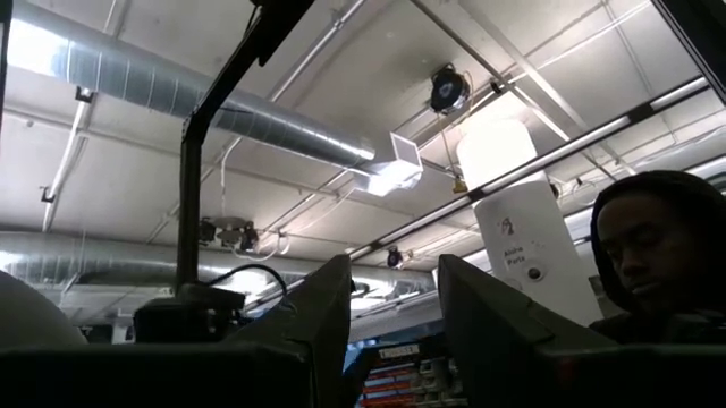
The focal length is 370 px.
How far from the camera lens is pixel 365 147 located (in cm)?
235.7

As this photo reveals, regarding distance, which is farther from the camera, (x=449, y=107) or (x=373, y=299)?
(x=373, y=299)

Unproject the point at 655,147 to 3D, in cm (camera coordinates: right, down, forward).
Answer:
(260.8, -53.8, 328.4)

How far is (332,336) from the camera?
73 mm

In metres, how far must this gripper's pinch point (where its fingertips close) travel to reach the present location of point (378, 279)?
4.59

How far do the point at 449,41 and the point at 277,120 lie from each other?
1.07m

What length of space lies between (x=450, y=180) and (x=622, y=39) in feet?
5.32

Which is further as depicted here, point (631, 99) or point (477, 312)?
point (631, 99)

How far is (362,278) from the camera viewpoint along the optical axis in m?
4.49

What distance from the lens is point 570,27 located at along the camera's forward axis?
2.09 m

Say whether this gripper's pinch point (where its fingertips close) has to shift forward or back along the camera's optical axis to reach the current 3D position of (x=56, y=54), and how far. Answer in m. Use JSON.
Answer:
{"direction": "forward", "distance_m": 1.319}

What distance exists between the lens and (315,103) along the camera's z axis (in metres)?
2.32

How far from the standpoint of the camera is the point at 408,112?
2.53 metres

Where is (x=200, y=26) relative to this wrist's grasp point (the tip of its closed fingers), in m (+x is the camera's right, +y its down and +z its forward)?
(-0.817, -0.898, 1.661)

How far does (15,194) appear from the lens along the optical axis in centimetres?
258.4

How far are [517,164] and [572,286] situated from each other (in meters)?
0.87

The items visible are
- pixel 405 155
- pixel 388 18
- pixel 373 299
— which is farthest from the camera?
pixel 373 299

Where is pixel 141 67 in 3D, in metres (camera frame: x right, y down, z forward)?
(-0.967, -0.602, 1.565)

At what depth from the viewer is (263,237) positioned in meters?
3.74

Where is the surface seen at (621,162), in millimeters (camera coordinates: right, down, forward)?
(2321, -408, 3319)

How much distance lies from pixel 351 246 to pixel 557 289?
2.45 meters

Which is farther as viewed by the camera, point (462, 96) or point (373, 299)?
point (373, 299)

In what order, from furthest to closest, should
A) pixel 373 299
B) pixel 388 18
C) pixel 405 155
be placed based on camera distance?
pixel 373 299, pixel 405 155, pixel 388 18

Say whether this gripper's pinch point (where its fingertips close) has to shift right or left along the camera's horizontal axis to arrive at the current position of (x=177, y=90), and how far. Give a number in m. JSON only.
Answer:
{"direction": "left", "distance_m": 0.876}

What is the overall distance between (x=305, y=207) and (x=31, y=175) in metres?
1.97

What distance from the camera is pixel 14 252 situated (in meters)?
2.78

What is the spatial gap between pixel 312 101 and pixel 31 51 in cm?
131.1
